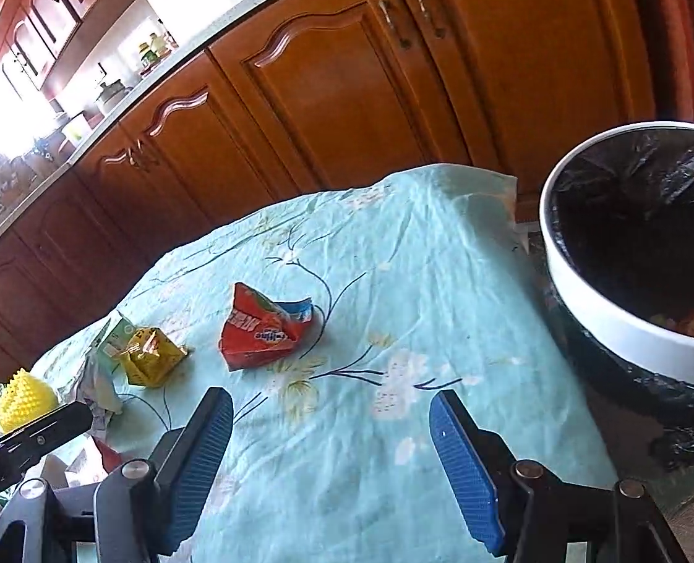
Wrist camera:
**how much further back is the surface at <158, 325> compared to the surface at <440, 386>
Answer in a sentence.**
The additional distance from the camera to the surface at <158, 325>, beyond the surface at <440, 386>, is 8.0 in.

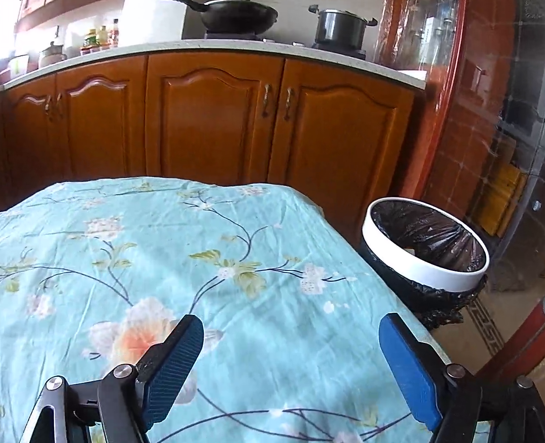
**how much further back is the surface at <394, 201> compared to the surface at <322, 260>
Answer in a sentence.**
The additional distance from the camera to the surface at <394, 201>, beyond the surface at <322, 260>, is 4.6 in.

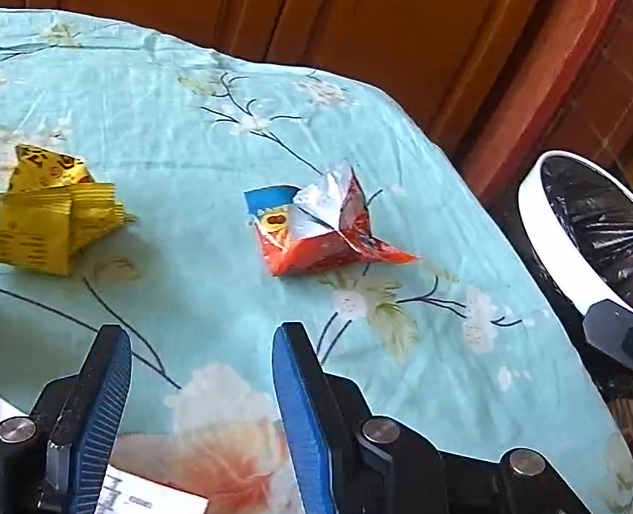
**how much further back is the surface at <432, 145> compared to the surface at <163, 97>
Answer in a sentence.**
The additional distance from the camera to the surface at <432, 145>, beyond the surface at <163, 97>, is 3.1 in.

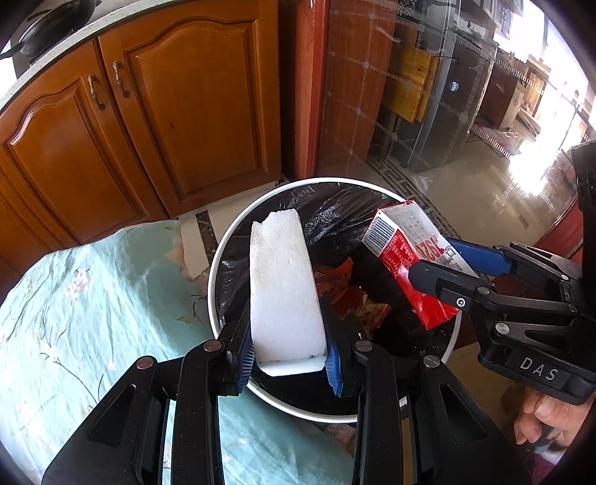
**how much further back is the surface at <408, 118> compared to the surface at <321, 397>
Answer in a sentence.**
The additional distance from the camera to the surface at <408, 118>, beyond the surface at <321, 397>, is 18.4 in.

